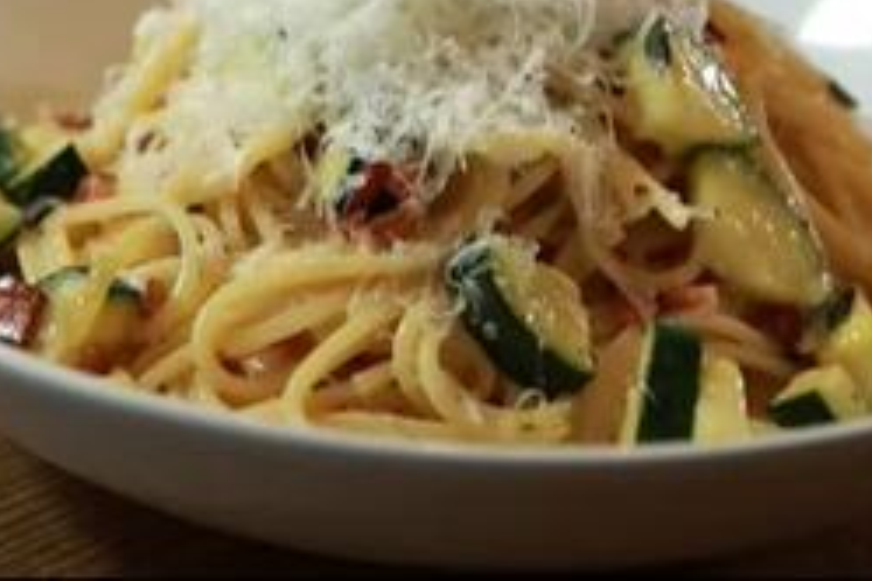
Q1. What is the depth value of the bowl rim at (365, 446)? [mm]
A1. Depth: 571 millimetres.

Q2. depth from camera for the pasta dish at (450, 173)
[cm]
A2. The pasta dish at (450, 173) sits about 66.4 centimetres away.

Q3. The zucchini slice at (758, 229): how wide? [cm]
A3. About 2.0 centimetres across.

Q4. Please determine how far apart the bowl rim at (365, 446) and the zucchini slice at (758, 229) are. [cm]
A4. They're about 12.7 centimetres apart.

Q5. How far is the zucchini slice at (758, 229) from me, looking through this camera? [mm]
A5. Estimated at 676 millimetres.

